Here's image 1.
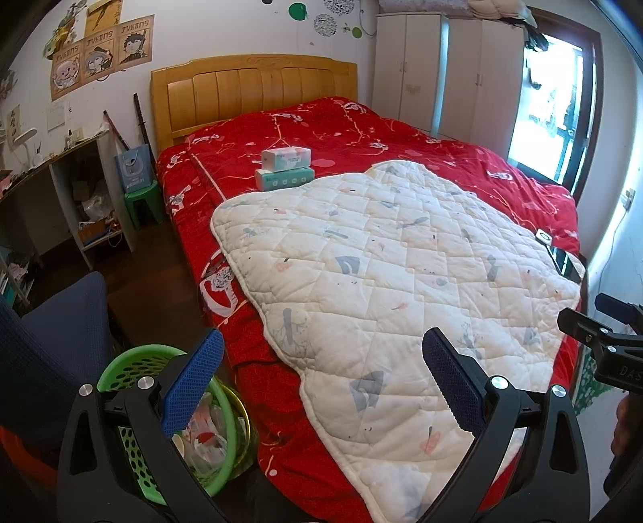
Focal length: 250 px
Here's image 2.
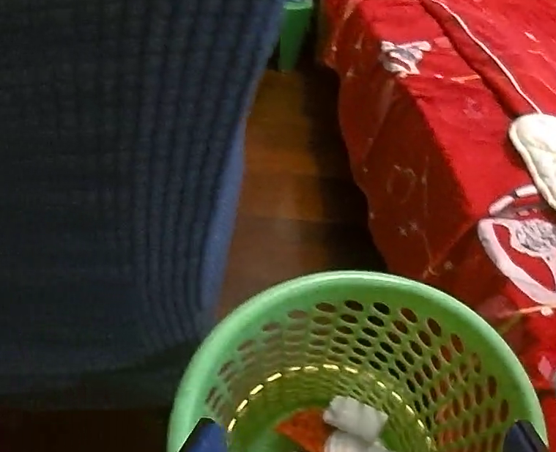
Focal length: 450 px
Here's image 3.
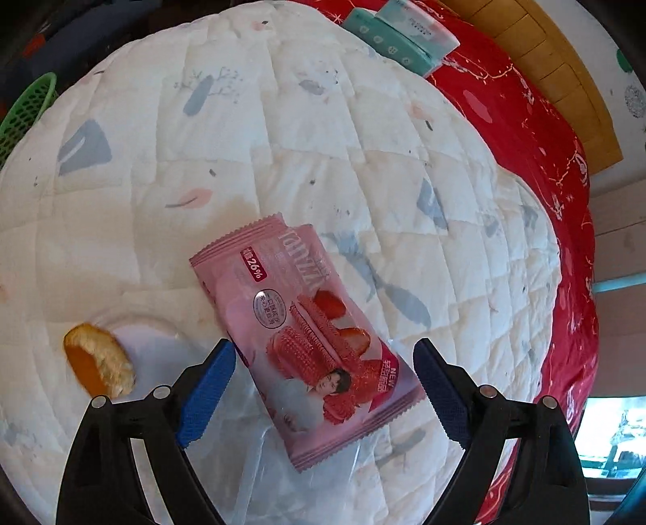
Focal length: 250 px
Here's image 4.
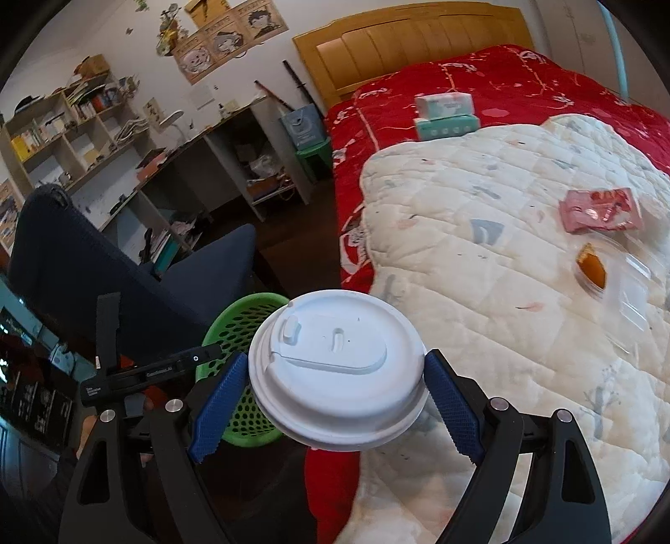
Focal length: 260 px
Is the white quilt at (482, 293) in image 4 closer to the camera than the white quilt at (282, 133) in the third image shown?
No
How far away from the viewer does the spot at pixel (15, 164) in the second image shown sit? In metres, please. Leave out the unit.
0.16
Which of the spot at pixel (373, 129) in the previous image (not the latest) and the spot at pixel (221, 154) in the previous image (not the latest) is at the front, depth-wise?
spot at pixel (221, 154) in the previous image (not the latest)
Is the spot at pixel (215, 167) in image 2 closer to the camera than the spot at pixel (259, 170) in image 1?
Yes
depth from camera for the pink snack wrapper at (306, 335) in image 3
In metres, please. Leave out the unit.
0.12
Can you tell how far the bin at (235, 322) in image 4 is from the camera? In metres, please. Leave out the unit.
0.49
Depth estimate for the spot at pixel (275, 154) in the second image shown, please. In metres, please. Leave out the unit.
1.28
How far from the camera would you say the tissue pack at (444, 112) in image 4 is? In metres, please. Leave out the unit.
0.45
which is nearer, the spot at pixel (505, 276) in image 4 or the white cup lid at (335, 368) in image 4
white cup lid at (335, 368) in image 4
